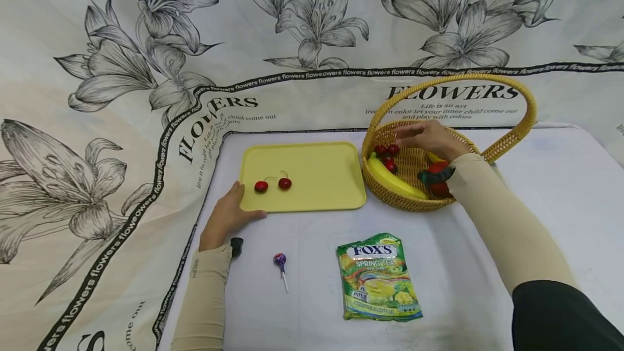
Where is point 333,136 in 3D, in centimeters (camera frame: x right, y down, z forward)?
(9.0, -12.4, 68.1)

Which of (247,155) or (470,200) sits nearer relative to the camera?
(470,200)

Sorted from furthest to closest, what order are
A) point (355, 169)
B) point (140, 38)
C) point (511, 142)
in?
point (355, 169) > point (511, 142) > point (140, 38)

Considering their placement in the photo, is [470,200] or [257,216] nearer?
[470,200]

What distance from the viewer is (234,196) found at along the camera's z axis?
51.2 cm

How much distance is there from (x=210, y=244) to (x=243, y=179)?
0.686ft

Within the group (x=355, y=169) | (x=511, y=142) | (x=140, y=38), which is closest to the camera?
(x=140, y=38)

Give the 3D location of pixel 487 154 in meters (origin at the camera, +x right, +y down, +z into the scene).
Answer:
(0.380, -0.046, 0.482)

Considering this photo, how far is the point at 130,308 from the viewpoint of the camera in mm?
372

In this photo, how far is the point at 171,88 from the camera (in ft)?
1.332

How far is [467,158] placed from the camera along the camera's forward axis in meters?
0.409

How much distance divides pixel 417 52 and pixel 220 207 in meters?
0.537

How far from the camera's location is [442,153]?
45.0 centimetres

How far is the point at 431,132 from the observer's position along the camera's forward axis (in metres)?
0.466

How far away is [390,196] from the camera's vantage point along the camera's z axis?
49.1 centimetres

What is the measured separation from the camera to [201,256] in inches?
16.14

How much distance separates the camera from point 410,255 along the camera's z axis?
477 millimetres

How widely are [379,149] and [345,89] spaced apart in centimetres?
18.4

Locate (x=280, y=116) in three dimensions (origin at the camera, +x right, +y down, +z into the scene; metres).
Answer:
(-0.060, -0.176, 0.639)

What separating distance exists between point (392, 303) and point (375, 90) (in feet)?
1.634

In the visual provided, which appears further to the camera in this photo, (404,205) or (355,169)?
(355,169)

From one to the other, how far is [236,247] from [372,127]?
1.258 feet

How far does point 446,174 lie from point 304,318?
0.388 metres
